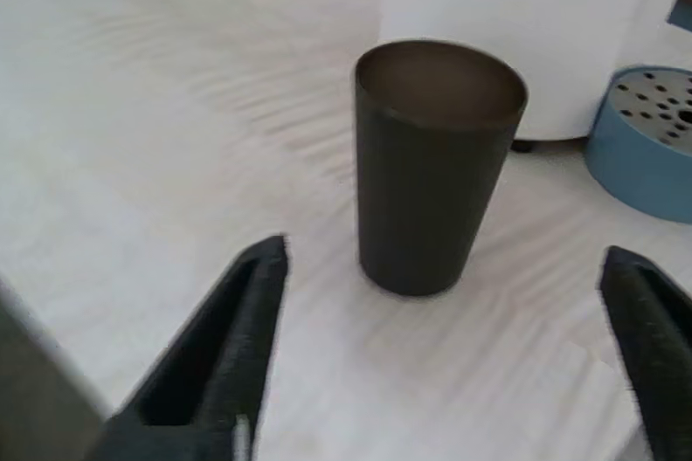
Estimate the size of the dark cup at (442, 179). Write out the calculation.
Real size ≈ 13.1 cm
Edges: (439, 41), (445, 289)
Apparent size = √((445 - 439)² + (289 - 41)²) = 248 px
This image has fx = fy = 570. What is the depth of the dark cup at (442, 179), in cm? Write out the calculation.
Depth = focal length · real size / apparent size = 570 · 13.1 / 248 = 30.1 cm
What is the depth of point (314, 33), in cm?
57.5
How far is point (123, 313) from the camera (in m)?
0.312
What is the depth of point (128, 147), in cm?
41.7
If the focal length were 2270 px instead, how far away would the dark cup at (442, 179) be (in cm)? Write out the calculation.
Depth = focal length · real size / apparent size = 2270 · 13.1 / 248 = 119.9 cm
